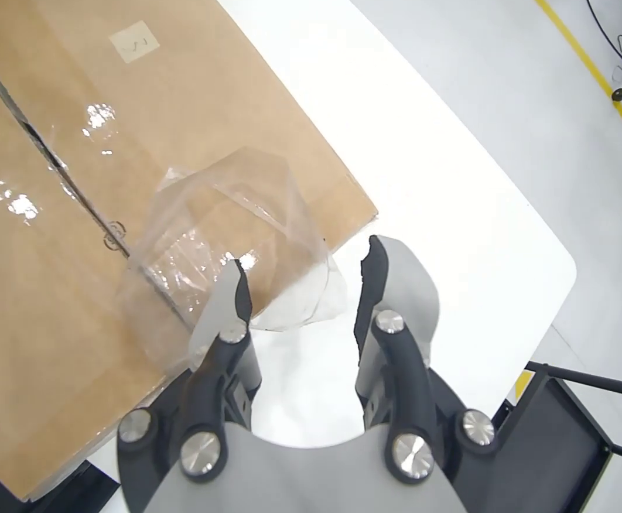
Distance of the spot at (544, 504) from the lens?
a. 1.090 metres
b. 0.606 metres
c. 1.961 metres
b

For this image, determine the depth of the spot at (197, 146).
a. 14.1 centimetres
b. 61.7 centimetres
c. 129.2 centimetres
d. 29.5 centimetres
a

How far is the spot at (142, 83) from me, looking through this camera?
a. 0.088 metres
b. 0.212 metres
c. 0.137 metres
c

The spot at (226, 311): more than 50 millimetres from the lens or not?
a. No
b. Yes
b

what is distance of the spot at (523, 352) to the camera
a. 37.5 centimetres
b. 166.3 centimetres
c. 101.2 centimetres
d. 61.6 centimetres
a

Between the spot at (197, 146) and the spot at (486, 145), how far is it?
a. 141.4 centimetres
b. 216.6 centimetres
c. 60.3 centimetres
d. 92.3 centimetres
a

